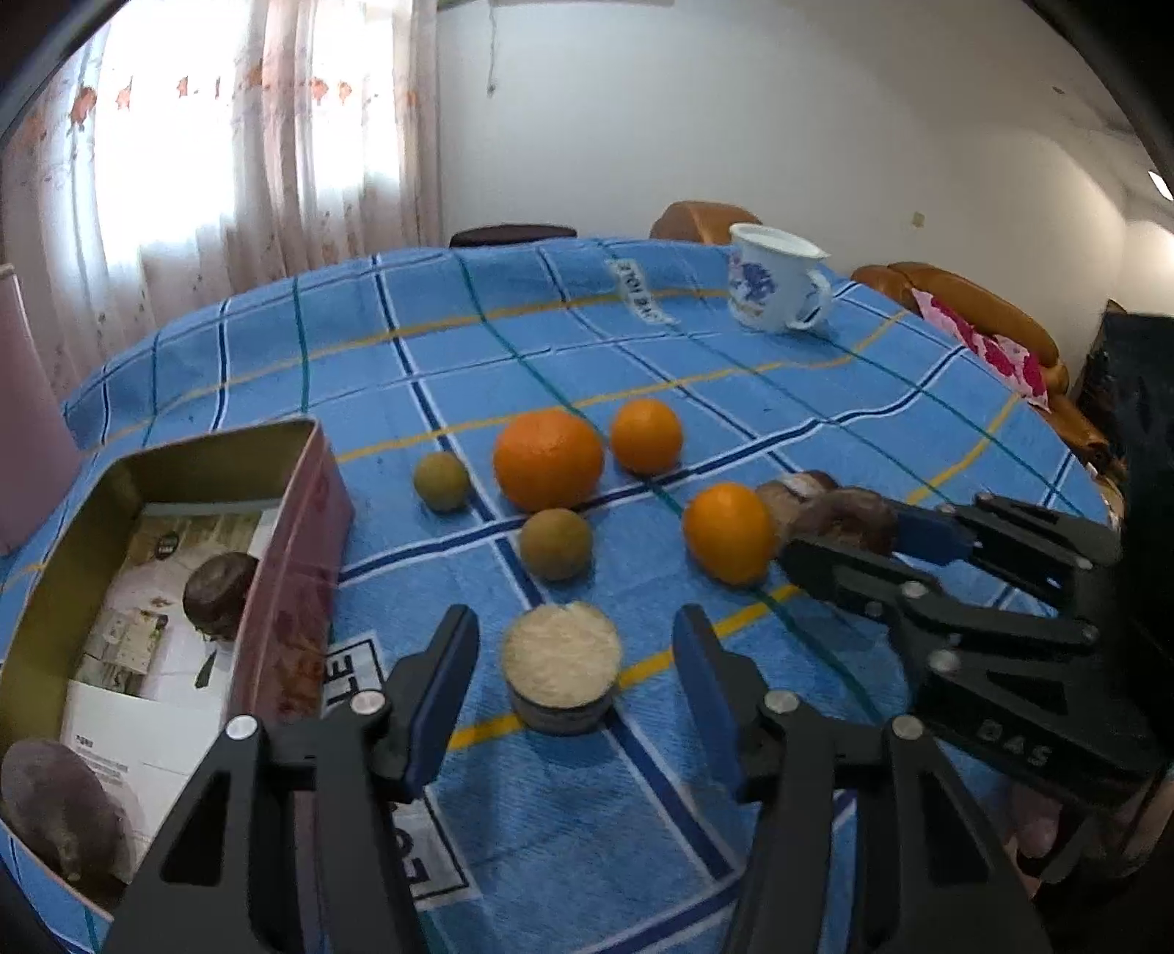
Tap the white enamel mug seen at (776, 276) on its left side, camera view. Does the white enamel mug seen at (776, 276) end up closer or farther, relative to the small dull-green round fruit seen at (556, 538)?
farther

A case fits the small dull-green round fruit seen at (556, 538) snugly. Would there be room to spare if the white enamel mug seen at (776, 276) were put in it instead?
no

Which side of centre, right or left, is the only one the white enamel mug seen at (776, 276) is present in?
right

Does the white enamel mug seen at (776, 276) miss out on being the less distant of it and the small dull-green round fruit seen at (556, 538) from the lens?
yes

